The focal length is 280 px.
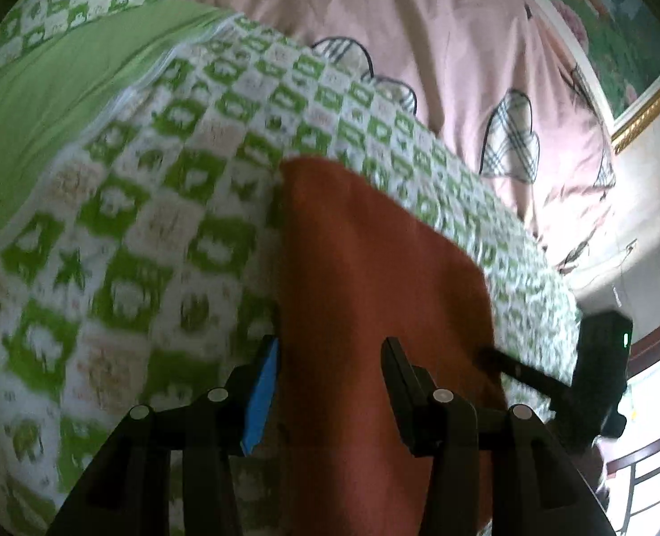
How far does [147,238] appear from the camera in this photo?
13.8 centimetres

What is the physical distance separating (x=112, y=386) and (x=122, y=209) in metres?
0.10

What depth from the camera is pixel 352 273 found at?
163 mm

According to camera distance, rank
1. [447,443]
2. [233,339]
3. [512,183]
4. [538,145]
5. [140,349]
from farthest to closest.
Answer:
[512,183] > [538,145] > [233,339] > [140,349] > [447,443]

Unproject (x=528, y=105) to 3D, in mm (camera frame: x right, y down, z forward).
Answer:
(359, -296, 338)

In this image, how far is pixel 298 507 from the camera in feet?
0.32

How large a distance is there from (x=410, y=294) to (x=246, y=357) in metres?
0.12

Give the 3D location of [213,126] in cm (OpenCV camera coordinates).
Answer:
(-9.6, -11.8, 19.4)

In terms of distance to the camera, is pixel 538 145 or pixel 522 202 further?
pixel 522 202

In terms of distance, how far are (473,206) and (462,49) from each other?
0.883ft

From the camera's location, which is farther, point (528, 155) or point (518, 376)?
point (528, 155)

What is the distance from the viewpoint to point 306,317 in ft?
0.47

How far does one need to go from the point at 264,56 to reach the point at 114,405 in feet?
1.22

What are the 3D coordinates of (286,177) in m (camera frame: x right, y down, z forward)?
(-0.029, -0.062, 0.181)

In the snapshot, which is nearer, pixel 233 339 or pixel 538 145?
pixel 233 339

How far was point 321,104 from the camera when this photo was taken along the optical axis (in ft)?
0.93

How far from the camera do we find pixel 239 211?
183mm

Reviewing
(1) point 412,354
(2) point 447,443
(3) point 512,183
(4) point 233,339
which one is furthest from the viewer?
(3) point 512,183

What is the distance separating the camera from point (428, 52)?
30.0 centimetres

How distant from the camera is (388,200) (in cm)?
22.6

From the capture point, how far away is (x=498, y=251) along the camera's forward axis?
40.5 centimetres

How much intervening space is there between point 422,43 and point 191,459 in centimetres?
47.6

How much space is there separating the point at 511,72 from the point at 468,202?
256mm
